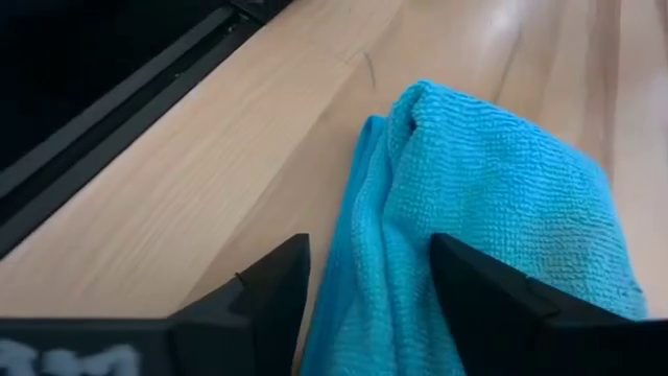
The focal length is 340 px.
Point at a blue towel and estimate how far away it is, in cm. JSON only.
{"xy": [462, 172], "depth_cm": 11.4}
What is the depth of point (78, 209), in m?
0.088
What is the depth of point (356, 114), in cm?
12.6
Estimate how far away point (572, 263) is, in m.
0.108
